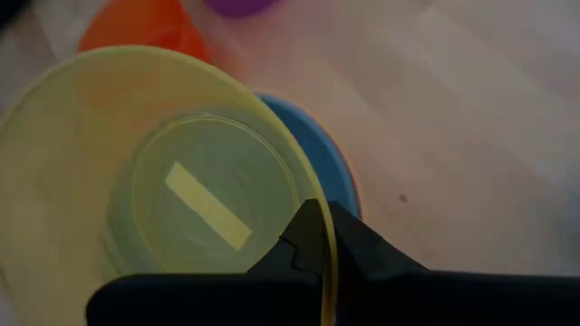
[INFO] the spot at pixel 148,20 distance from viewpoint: 11.4 in
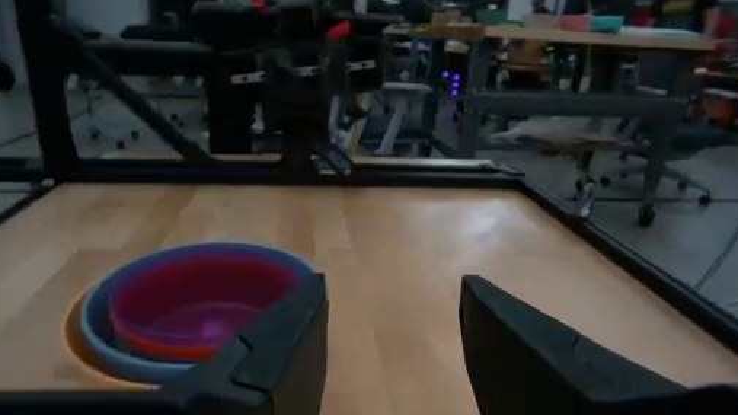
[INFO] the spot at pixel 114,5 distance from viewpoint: 184.9 in
